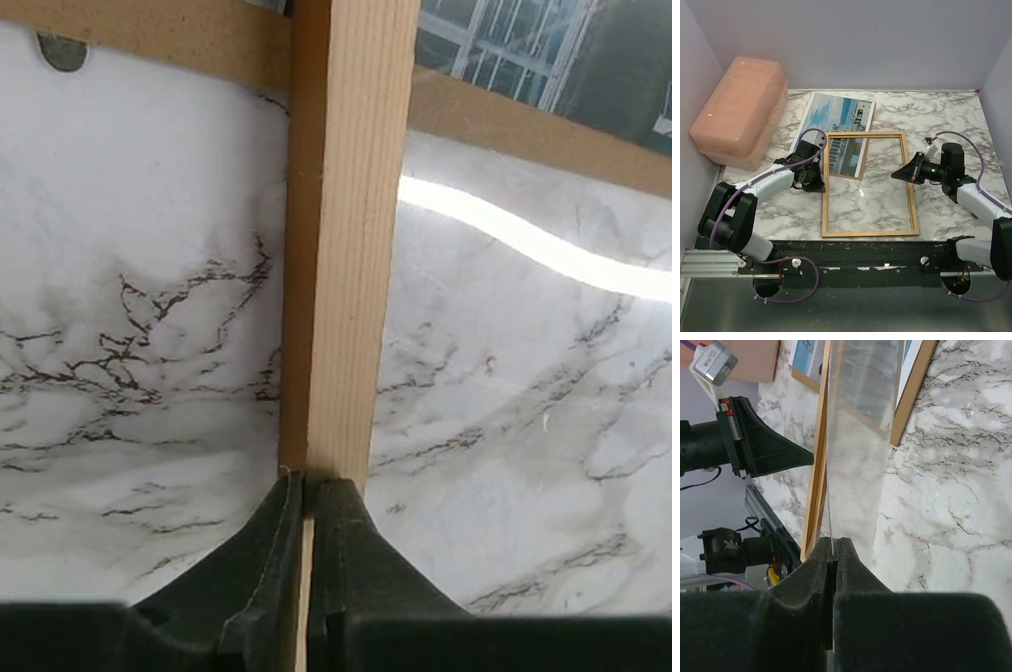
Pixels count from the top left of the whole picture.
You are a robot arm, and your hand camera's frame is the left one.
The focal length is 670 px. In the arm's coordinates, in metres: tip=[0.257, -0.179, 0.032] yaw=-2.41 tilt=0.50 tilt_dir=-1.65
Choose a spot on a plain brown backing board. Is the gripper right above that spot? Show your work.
Plain brown backing board: at (171, 31)
Going straight down, the gripper lands at: (291, 451)
Gap right in the picture ~ -0.017 m
Gap up in the picture ~ 0.090 m
Picture right, in the arm's axes = (cos(yaw), sin(yaw)) = (cos(-2.41), sin(-2.41)) = (-0.744, -0.668)
Picture up, in the arm's axes = (-sin(yaw), cos(yaw)) = (0.668, -0.744)
Move = gap right * picture right + gap up * picture up = -0.017 * (-0.744, -0.668) + 0.090 * (0.668, -0.744) = (0.073, -0.056) m
Target = tip + move = (0.257, -0.179) + (0.073, -0.056) = (0.330, -0.235) m
Length of the move = sqrt(0.073**2 + (-0.056)**2) = 0.092 m
Lined up (within 0.02 m)? 0.092 >= 0.02, so no
